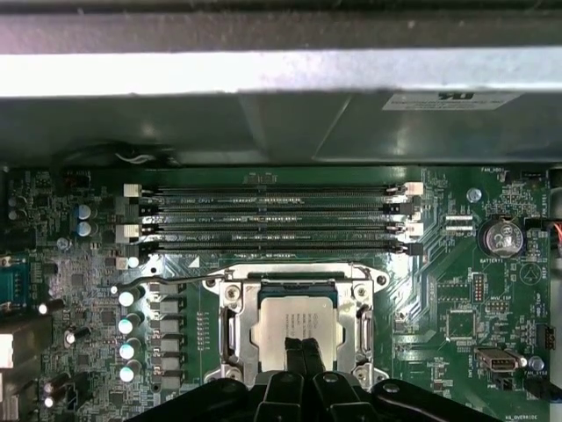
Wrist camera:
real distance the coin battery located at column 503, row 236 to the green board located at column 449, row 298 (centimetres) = 4.4
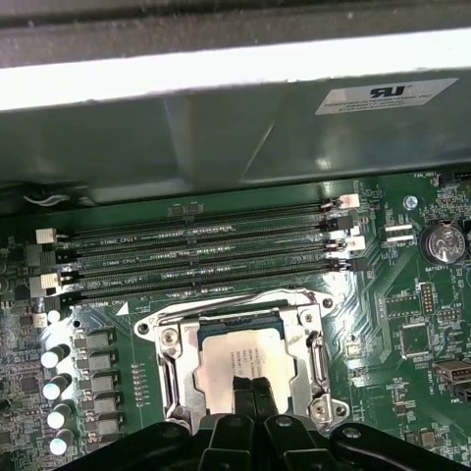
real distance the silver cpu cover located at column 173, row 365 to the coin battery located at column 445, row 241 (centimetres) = 15.3
